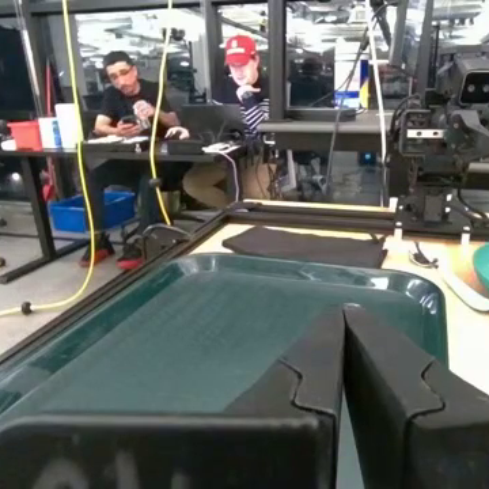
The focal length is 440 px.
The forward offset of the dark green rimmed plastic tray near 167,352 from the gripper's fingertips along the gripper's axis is 10.7 in.
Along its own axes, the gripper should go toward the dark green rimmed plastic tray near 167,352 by 5.3 in left and 7.3 in down.
